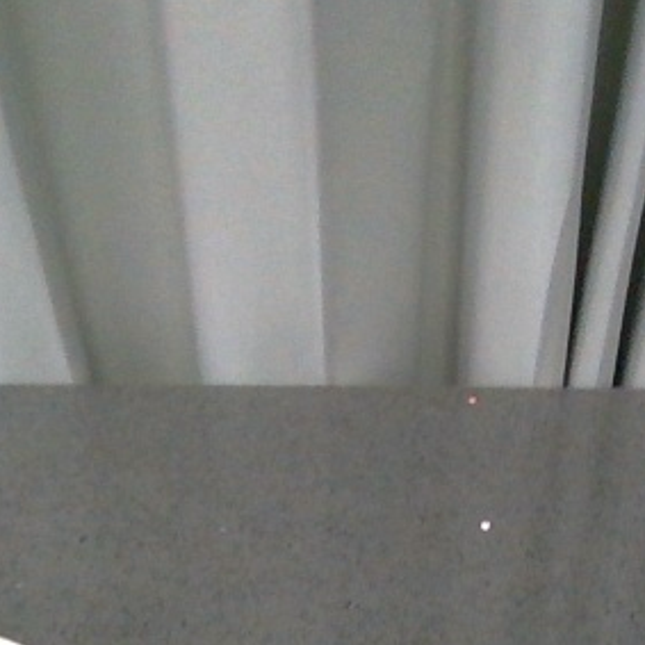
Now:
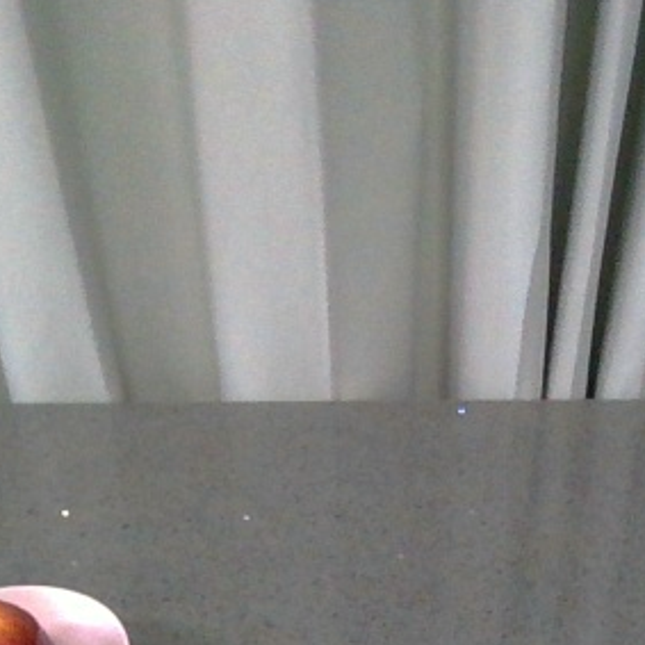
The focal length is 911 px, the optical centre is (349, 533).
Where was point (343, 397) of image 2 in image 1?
[338, 381]
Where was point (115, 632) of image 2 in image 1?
out of view
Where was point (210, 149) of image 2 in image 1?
[187, 92]
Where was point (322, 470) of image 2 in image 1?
[313, 471]
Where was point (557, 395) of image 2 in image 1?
[581, 382]
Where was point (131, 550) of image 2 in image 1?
[88, 569]
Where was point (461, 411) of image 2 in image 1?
[472, 400]
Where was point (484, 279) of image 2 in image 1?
[503, 250]
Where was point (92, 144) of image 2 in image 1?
[49, 85]
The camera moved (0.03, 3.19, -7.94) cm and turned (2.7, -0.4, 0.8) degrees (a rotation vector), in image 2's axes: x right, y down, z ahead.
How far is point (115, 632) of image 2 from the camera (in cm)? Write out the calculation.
Match in image 1: out of view, so can't triangulate
Estimated depth: about 42.1 cm
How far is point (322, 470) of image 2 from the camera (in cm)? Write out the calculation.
Match in image 1: (313, 471)
Lens distortion: small
Corrected for the turn = (313, 471) rotated by (-2.7, 0.4, -0.8) degrees = (319, 514)
Shift in y = 514 - 470 = 44 px
Pixels from centre = 514 - 533 = -19 px
Depth = (focal length * move down - pixels from centre * move ahead) / shift = (911 * 3.19 - (-19) * (-7.94)) / 44 = (2906.09 - 150.86) / 44 = 2755.23 / 44 = 62.6 cm
